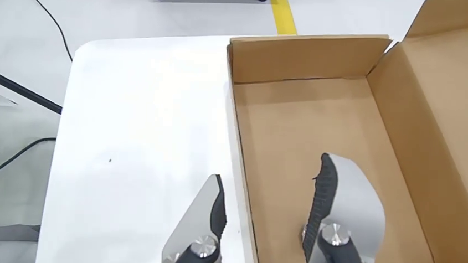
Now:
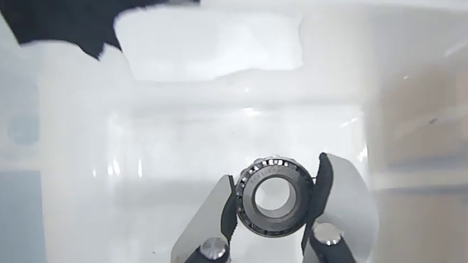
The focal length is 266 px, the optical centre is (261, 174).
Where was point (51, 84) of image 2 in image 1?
out of view
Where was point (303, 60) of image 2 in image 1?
out of view
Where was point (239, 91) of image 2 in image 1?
out of view
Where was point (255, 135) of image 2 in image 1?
out of view
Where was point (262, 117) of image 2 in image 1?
out of view
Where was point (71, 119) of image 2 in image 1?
out of view
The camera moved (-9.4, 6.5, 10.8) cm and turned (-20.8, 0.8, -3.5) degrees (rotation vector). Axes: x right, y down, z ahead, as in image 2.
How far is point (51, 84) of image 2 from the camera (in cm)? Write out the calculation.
Match in image 1: out of view, so can't triangulate
Estimated depth ≈ 15.8 cm
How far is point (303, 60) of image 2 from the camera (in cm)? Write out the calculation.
Match in image 1: out of view, so can't triangulate
Estimated depth ≈ 12.1 cm
